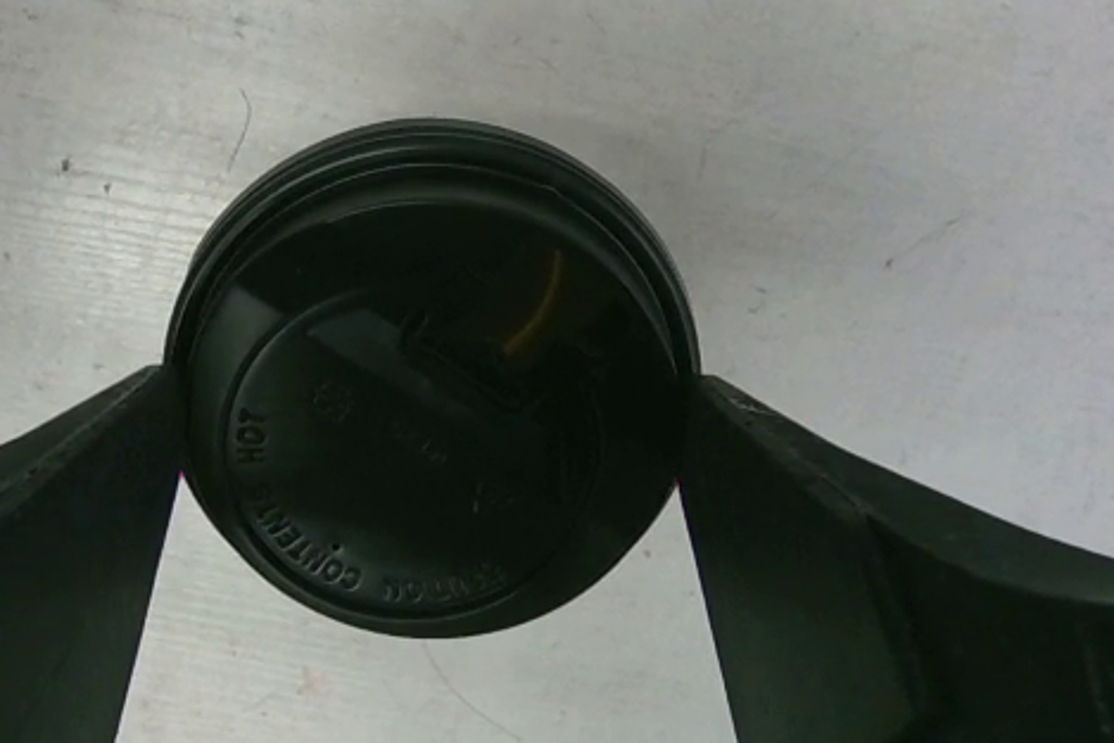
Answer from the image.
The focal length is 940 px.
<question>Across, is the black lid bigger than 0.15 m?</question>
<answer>no</answer>
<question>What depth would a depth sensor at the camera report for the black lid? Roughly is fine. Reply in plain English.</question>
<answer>From the lens, the black lid is about 0.14 m away.</answer>
